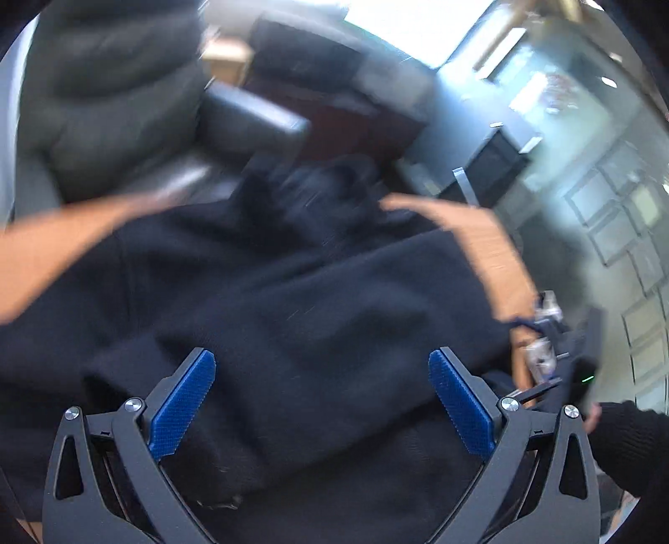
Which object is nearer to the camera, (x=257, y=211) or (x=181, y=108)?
(x=257, y=211)

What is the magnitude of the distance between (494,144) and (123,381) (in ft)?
5.309

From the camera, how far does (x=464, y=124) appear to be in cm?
143.8

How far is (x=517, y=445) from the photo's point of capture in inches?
1.75

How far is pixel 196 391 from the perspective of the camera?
0.293 feet

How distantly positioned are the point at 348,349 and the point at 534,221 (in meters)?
1.835

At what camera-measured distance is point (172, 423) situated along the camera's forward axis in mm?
67

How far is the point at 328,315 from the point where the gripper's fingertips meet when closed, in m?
0.079

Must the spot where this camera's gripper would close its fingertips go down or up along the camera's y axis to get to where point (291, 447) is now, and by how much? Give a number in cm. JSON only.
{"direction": "down", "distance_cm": 7.8}

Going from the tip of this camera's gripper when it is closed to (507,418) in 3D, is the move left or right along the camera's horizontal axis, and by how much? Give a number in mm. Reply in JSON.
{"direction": "right", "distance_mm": 56}

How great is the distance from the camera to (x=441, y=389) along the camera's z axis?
9.7cm

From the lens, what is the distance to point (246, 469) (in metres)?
0.123

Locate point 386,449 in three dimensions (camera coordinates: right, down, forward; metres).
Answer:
(0.047, 0.136, 0.166)

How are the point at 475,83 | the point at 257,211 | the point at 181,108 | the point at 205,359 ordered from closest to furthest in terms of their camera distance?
the point at 205,359
the point at 257,211
the point at 181,108
the point at 475,83

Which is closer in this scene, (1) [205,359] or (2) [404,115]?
(1) [205,359]

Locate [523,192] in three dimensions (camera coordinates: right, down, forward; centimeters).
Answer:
(135.3, -58.0, 133.2)

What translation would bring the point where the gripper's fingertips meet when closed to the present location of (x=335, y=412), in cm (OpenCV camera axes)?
(0.6, 6.3, 3.8)

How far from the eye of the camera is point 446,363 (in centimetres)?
9.4

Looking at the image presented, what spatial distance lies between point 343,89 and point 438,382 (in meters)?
1.401

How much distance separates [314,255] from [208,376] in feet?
0.493

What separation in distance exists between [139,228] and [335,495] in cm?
24.9

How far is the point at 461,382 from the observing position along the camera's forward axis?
3.21 inches

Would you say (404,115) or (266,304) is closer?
(266,304)

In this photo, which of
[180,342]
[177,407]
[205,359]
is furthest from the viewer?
[180,342]

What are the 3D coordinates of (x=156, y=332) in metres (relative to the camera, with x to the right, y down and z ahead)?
(-0.114, 0.037, 0.143)

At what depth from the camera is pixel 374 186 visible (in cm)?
30.1

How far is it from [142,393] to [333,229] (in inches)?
8.74
